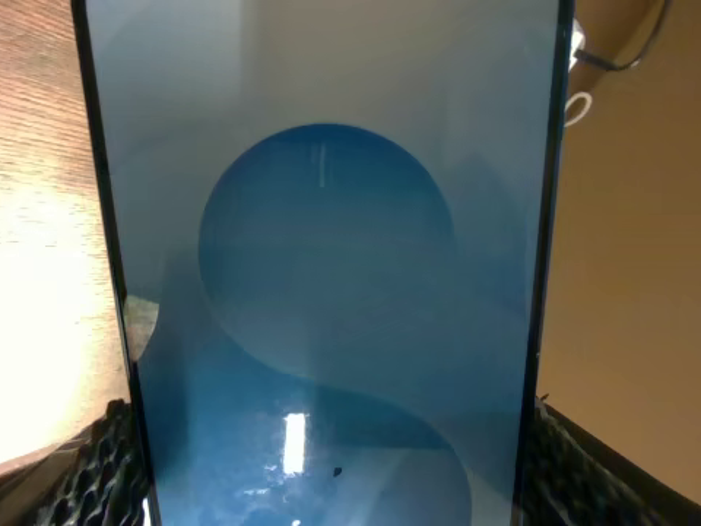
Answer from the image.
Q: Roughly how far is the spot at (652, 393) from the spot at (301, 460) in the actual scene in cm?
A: 88.7 cm or so.
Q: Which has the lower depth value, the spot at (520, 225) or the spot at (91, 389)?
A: The spot at (520, 225), by the look of it.
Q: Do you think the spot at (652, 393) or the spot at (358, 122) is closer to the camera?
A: The spot at (358, 122) is nearer the lens.
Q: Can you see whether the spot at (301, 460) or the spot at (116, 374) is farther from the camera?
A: I'd go with the spot at (116, 374).
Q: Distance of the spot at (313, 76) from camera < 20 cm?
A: yes
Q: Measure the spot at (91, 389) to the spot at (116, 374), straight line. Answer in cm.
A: It's about 1.7 cm.
